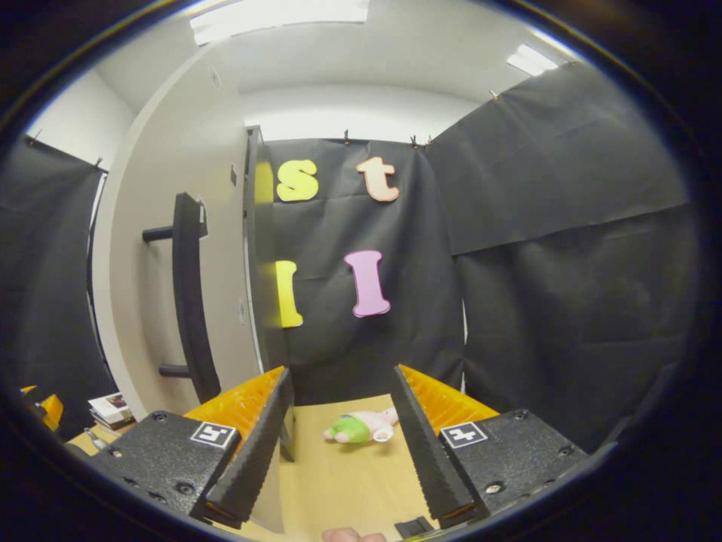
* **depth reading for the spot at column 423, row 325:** 37 inches
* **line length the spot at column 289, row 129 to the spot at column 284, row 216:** 23 inches
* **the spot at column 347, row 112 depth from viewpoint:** 40 inches
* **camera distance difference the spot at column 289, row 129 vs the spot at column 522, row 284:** 13 inches
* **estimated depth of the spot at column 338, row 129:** 42 inches
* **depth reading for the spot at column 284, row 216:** 36 inches
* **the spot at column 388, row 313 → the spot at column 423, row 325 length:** 6 inches
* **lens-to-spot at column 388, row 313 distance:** 37 inches
